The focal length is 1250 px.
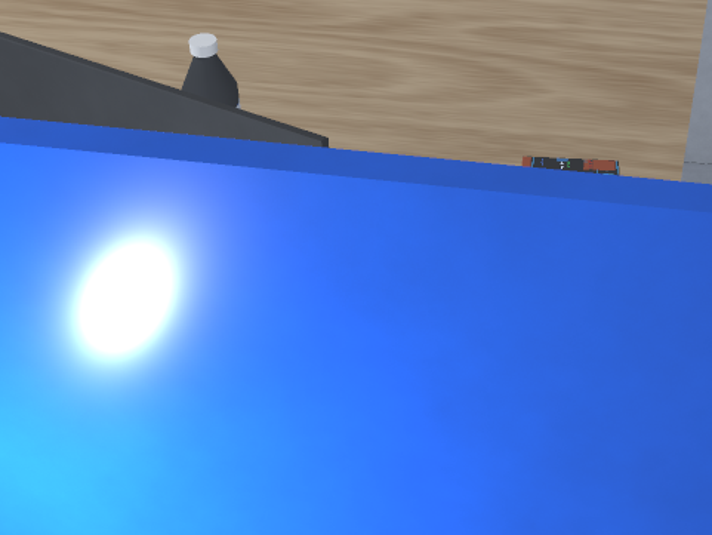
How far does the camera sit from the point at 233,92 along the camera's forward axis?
4.584ft

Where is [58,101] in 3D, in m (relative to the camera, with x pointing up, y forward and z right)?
(0.126, 0.966, -0.226)

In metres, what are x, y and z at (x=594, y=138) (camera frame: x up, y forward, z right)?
(0.178, 1.710, 0.329)

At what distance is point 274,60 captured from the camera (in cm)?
175.0

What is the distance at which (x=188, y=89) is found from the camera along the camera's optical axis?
4.562 ft

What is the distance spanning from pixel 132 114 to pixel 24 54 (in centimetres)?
10.2

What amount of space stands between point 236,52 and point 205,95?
39.0 cm

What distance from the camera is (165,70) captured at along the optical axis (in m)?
1.804

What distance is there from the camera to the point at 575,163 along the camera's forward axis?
4.509ft

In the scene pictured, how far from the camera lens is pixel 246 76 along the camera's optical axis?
177.8 centimetres

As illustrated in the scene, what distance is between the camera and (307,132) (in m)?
0.842

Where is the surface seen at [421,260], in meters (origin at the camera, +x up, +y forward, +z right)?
(0.003, 0.553, 0.029)

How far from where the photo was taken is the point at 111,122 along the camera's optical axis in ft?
3.098

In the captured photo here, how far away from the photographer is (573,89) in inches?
65.74
